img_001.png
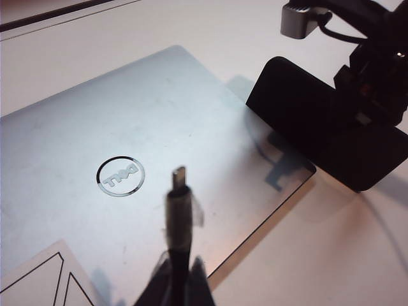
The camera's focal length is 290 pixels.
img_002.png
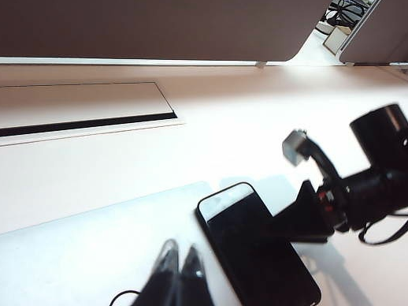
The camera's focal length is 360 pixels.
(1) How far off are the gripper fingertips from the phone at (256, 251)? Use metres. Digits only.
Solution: 0.36
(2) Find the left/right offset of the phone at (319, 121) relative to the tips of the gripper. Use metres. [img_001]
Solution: 0.12 right
